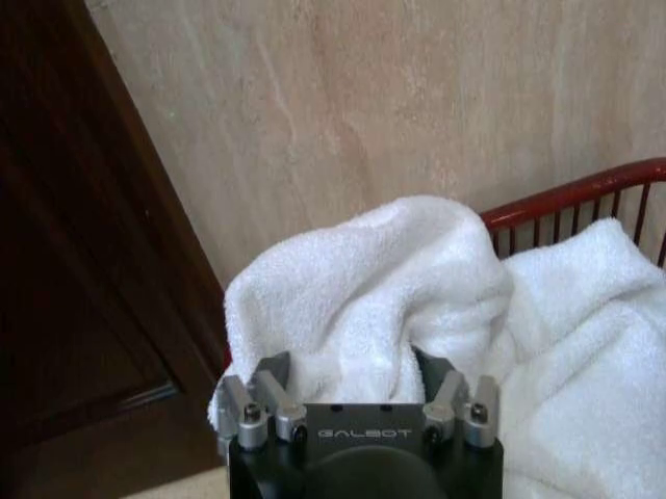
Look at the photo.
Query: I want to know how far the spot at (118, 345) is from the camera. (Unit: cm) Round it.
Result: ~48 cm.
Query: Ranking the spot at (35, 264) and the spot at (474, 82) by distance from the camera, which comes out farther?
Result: The spot at (35, 264).
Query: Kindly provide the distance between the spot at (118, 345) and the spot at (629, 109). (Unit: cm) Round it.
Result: ~61 cm.
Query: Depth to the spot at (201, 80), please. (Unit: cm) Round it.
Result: ~23 cm.
